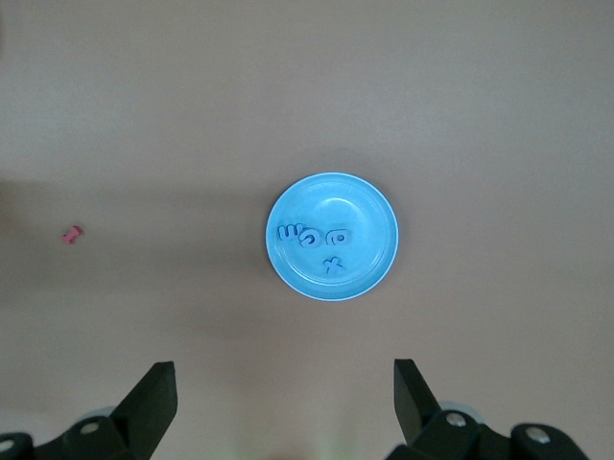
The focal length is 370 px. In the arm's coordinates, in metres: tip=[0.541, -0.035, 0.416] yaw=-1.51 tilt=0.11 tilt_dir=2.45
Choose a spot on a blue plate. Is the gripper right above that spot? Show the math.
Blue plate: pixel (331, 225)
Spot straight below the gripper: (319, 217)
Error right in the image ≈ 0.017 m
Error up in the image ≈ -0.013 m
Image right, in the arm's axes = (cos(yaw), sin(yaw)) = (cos(-1.51), sin(-1.51)) = (0.061, -0.998)
Image up, in the arm's axes = (-sin(yaw), cos(yaw)) = (0.998, 0.061)
Move = error right · image right + error up · image up = 0.017 · (0.061, -0.998) + (-0.013) · (0.998, 0.061) = (-0.012, -0.018) m
Goal = tip + move = (0.541, -0.035) + (-0.012, -0.018) = (0.529, -0.053) m
Length of the move = √((-0.012)² + (-0.018)²) = 0.022 m
Lined up (within 0.02 m)? 0.022 ≥ 0.02, so no
